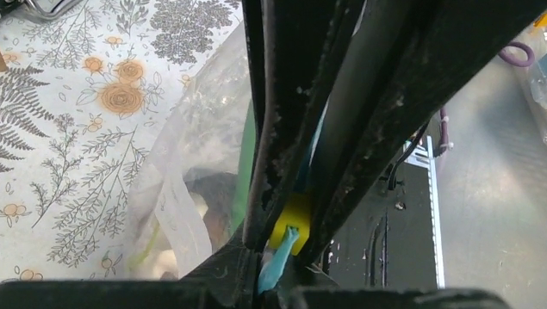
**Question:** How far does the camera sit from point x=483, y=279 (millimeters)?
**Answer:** 396 millimeters

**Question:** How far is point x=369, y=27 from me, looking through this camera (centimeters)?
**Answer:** 6.4 centimeters

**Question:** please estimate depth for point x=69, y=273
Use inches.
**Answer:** 11.4 inches

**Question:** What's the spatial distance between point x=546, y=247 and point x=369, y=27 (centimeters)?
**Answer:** 51.6 centimeters

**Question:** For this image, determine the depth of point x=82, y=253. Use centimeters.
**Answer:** 30.1 centimeters

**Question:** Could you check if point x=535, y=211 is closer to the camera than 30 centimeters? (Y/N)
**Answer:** N

